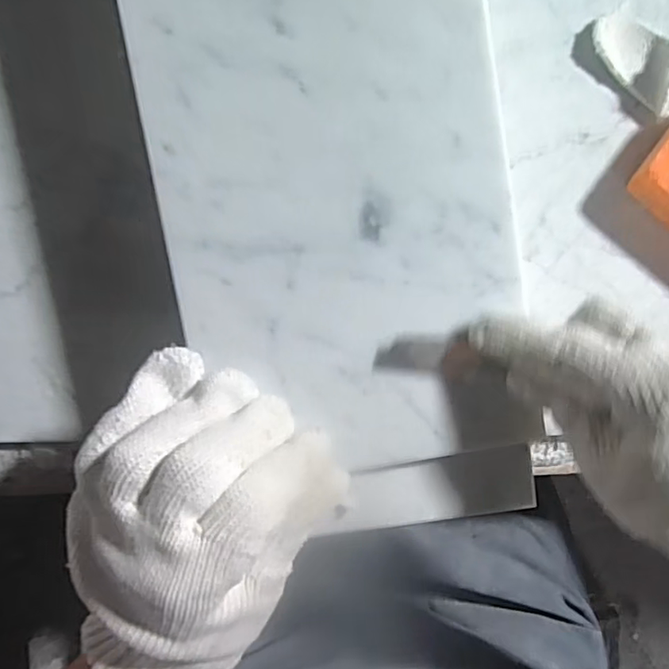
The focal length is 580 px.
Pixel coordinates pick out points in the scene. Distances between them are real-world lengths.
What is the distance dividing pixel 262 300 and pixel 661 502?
0.613 ft

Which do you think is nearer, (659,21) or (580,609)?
(659,21)

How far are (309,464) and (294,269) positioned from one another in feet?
0.28

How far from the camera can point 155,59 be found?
0.28m

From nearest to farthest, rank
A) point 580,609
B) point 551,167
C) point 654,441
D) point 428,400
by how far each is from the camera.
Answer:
point 654,441 → point 428,400 → point 551,167 → point 580,609

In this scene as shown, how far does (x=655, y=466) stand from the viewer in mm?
202

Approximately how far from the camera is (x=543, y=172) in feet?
1.10

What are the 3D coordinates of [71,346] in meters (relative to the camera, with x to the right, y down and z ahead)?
(-0.137, 0.011, 0.346)

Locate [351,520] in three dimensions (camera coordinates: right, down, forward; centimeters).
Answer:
(0.9, 8.9, 26.9)

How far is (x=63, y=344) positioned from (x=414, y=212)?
20.5cm

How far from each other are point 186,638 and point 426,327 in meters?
0.16

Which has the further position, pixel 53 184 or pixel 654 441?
pixel 53 184

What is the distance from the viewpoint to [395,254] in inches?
10.50

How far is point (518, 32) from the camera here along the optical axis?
342 millimetres

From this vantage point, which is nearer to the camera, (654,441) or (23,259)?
(654,441)

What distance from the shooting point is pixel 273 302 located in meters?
0.27

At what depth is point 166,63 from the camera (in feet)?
0.92

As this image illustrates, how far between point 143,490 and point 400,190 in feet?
0.54

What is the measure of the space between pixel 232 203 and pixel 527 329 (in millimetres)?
137

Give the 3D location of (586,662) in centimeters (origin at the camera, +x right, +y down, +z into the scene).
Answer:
(18.0, 23.6, 36.4)

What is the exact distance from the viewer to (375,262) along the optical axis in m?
0.27

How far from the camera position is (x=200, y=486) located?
219mm

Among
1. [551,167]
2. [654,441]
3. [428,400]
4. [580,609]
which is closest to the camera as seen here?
[654,441]
